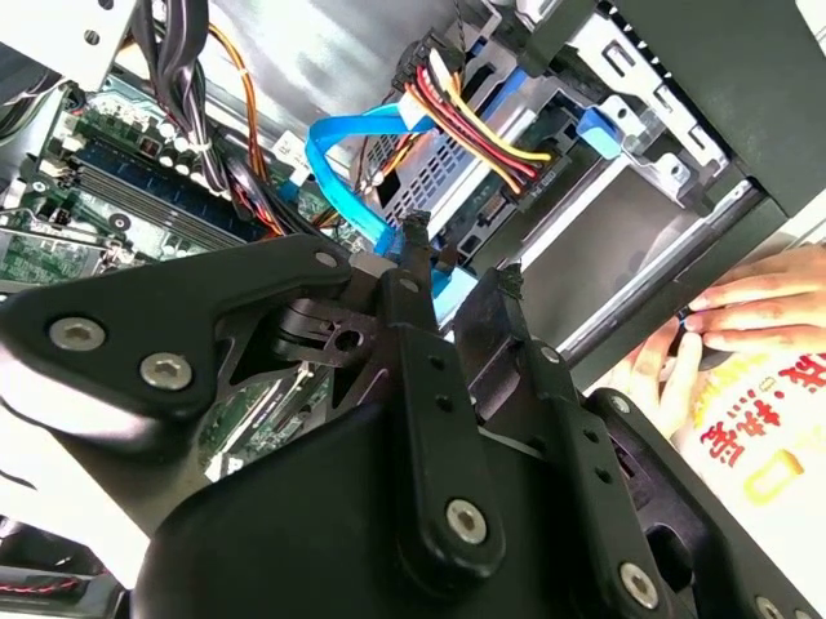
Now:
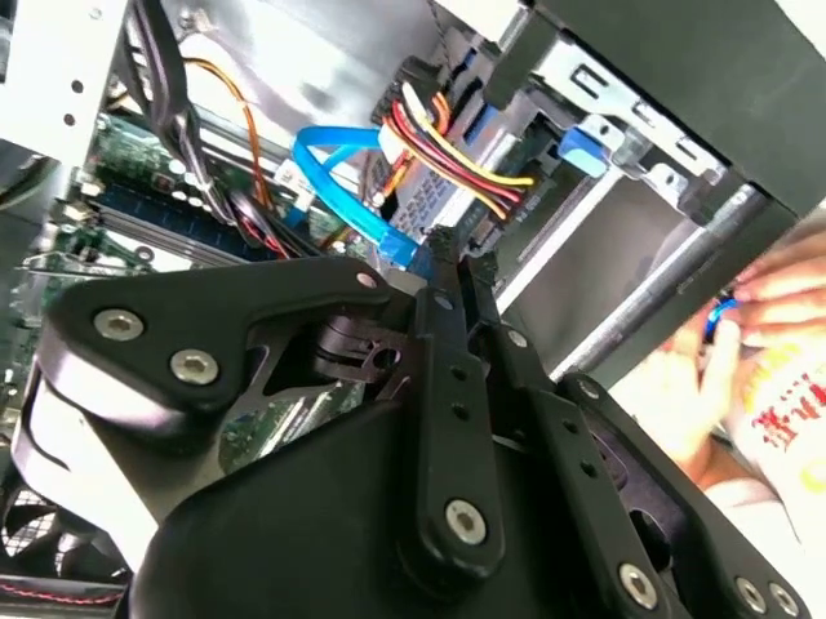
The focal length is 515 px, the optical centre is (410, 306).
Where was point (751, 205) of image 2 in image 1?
[747, 200]
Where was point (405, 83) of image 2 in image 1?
[432, 49]
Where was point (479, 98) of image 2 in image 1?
[492, 81]
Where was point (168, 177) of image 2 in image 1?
[156, 141]
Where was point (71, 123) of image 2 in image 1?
[93, 41]
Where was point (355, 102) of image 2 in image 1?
[353, 84]
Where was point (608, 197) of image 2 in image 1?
[600, 195]
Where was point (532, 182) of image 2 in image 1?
[549, 158]
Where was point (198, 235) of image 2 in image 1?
[183, 204]
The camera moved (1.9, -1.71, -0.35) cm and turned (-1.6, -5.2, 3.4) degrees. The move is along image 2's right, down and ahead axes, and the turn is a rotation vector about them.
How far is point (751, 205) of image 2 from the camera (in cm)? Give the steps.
Same point in image 1: (747, 200)
Lens distortion: small
Corrected for the turn = (747, 200) rotated by (1.6, 5.2, -3.4) degrees = (813, 154)
Disparity in x = 813 − 751 = 62 px
Pixels from centre = 813 − 410 = 403 px
Depth = (focal length × move right − pixels from centre × move ahead) ÷ disparity = (515 × 1.9 − 403 × (-0.35)) ÷ 62 = (978.5 − (-141.05)) ÷ 62 = 1119.55 ÷ 62 = 18.1 cm
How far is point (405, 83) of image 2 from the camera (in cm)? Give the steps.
Same point in image 1: (432, 49)
Lens distortion: small
Corrected for the turn = (432, 49) rotated by (1.6, 5.2, -3.4) degrees = (464, 27)
Disparity in x = 464 − 405 = 59 px
Pixels from centre = 464 − 410 = 54 px
Depth = (focal length × move right − pixels from centre × move ahead) ÷ disparity = (515 × 1.9 − 54 × (-0.35)) ÷ 59 = (978.5 − (-18.9)) ÷ 59 = 997.4 ÷ 59 = 16.9 cm
